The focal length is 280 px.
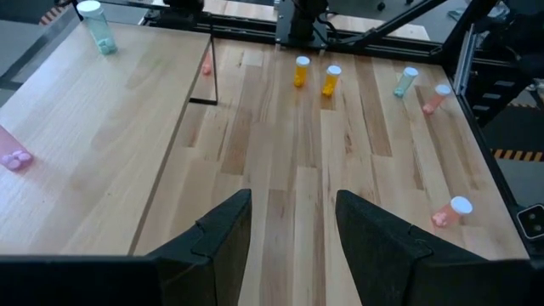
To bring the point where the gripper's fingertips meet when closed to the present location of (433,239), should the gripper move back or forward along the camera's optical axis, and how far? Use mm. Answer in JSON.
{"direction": "back", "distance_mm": 42}

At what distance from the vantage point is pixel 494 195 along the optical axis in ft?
1.566

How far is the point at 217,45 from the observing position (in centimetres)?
65.2

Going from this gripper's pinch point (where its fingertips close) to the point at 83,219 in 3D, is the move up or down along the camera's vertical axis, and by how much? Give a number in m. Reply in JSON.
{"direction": "down", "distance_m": 0.040}

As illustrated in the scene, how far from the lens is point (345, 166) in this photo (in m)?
0.487

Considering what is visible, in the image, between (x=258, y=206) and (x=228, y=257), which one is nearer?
(x=228, y=257)

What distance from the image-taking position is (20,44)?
2.090m

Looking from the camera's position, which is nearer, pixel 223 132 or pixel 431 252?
pixel 431 252

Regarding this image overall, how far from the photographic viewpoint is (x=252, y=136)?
1.660ft

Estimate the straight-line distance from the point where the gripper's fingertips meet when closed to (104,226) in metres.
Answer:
0.220

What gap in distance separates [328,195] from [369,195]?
0.070 meters

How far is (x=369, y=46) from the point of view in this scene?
676mm

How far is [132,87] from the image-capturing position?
34.5 centimetres

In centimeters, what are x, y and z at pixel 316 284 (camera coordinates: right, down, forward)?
(5.8, 17.5, 37.2)

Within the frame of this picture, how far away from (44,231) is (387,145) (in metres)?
0.511

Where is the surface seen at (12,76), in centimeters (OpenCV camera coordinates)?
(-180.6, -54.2, 188.5)

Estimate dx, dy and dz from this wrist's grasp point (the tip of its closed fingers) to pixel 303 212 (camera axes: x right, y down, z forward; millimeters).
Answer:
(37, 69, 320)

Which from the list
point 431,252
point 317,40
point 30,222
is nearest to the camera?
point 431,252

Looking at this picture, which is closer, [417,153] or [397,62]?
[417,153]

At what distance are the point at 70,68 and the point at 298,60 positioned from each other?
37.9cm

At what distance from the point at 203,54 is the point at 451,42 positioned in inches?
23.14

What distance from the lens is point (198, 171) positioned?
0.453 m

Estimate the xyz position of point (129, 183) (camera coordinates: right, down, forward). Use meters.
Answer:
(-0.144, 0.028, 0.274)

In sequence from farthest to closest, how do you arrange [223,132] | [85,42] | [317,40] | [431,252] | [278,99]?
1. [317,40]
2. [278,99]
3. [223,132]
4. [85,42]
5. [431,252]

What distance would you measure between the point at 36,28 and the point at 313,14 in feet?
8.778

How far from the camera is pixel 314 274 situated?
1.244ft

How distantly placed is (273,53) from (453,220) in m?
0.497
